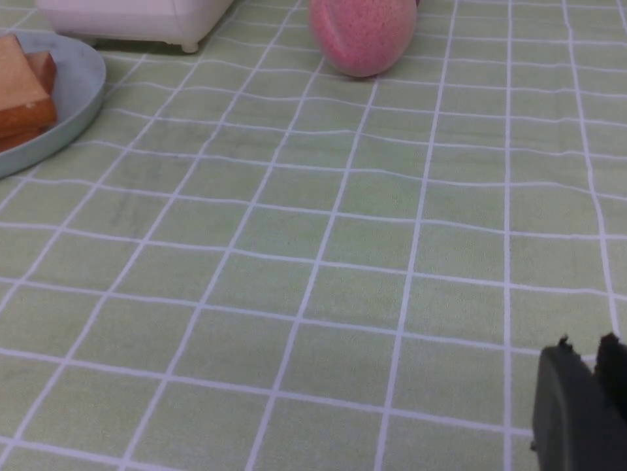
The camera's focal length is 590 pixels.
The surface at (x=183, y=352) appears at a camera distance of 272 millimetres.
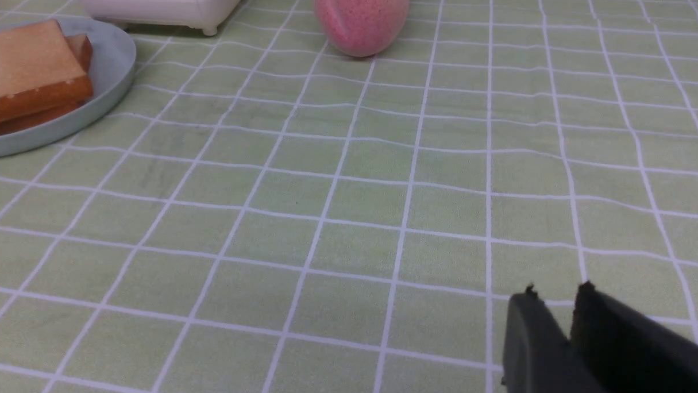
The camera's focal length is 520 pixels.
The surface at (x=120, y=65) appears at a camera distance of 433 millimetres.
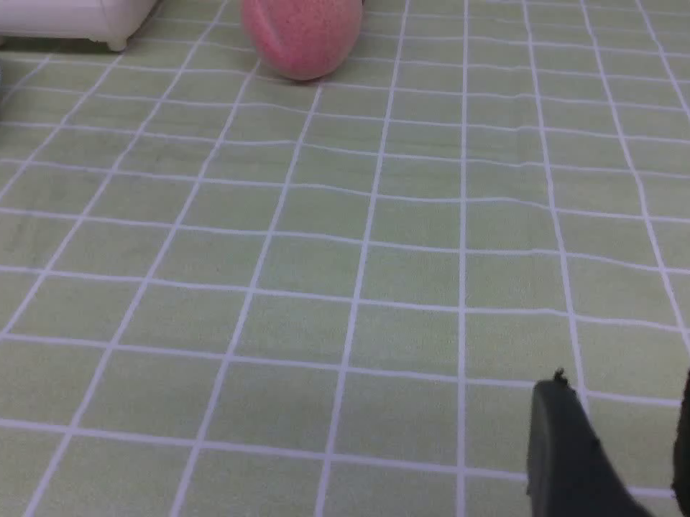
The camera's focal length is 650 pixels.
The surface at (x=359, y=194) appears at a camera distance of 350 millimetres.
